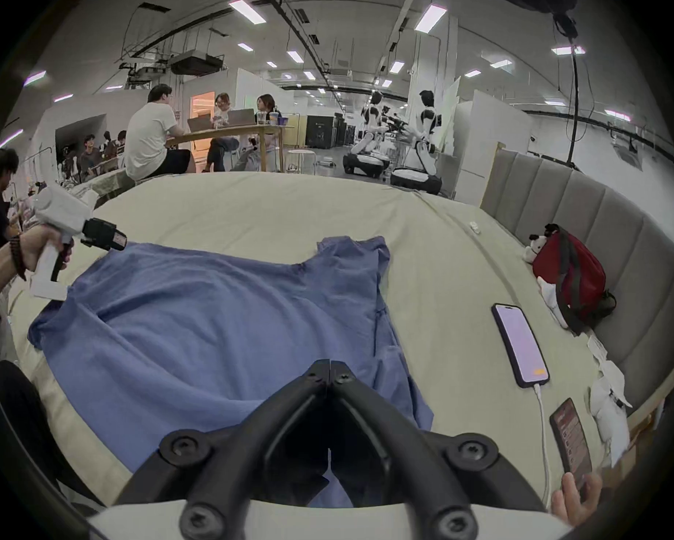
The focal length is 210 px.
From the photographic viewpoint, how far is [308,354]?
0.668 ft

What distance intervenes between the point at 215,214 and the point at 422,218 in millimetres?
588

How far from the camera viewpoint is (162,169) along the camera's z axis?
116.8 cm

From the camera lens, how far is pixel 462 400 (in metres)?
0.172

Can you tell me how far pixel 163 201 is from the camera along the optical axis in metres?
0.550

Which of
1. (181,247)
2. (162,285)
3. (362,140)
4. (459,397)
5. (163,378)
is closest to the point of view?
(163,378)

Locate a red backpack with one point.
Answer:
(569, 270)

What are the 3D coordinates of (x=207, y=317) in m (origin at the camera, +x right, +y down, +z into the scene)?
(-0.161, 0.059, 0.223)

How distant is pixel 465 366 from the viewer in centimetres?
20.8

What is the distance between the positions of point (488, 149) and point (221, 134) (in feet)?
10.420

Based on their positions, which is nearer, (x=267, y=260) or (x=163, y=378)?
(x=163, y=378)

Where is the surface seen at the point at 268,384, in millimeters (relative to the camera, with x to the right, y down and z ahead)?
(-64, 108, 170)

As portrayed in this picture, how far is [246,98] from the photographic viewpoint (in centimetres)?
484.5

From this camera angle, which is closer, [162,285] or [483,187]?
[162,285]

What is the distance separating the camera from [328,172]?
10.958 feet

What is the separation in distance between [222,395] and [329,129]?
26.597 ft

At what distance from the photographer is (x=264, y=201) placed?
56.6cm

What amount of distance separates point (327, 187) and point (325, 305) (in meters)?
0.602
